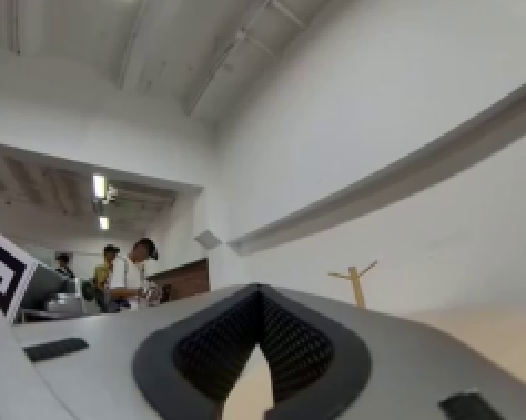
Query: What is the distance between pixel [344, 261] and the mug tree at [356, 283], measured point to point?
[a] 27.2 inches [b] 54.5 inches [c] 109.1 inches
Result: [a] 27.2 inches
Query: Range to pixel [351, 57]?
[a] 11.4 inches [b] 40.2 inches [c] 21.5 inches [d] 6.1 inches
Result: [b] 40.2 inches
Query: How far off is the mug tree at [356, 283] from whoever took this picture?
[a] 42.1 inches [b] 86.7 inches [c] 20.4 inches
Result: [c] 20.4 inches
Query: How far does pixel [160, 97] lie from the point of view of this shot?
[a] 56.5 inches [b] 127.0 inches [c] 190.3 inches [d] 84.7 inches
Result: [d] 84.7 inches
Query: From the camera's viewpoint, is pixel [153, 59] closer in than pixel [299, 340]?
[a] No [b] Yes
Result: [a] No
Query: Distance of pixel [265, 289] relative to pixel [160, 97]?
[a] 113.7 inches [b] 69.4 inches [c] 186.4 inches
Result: [a] 113.7 inches
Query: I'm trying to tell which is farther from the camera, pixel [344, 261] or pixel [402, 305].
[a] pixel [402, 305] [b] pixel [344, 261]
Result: [b] pixel [344, 261]
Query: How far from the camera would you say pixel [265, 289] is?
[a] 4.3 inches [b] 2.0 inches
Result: [a] 4.3 inches
